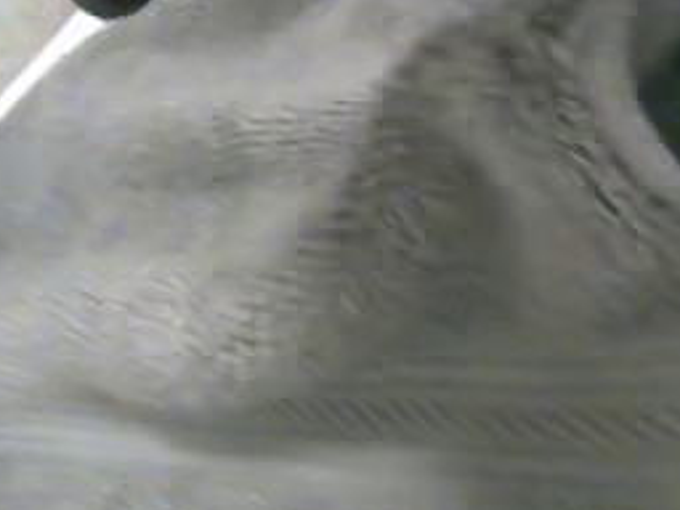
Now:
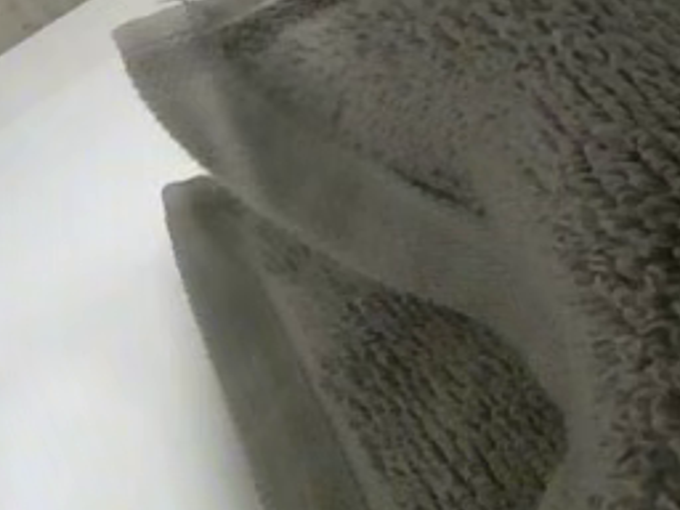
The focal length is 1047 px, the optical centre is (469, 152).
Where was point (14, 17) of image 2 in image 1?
out of view
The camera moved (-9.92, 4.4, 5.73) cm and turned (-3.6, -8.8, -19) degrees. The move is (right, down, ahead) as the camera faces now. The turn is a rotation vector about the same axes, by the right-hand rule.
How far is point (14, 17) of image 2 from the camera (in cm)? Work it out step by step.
Match in image 1: out of view, so can't triangulate
Estimated depth ≈ 57.3 cm
